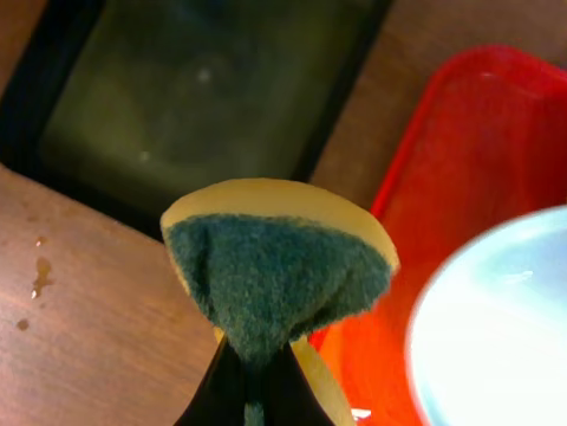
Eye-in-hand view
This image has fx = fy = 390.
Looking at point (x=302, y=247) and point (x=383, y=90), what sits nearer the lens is point (x=302, y=247).
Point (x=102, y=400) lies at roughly 259 mm from the camera.
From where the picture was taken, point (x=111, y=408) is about 259 mm away.
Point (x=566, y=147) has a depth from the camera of 286 mm.
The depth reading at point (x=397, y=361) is 274 mm.
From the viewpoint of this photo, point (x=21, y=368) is 254 mm away.
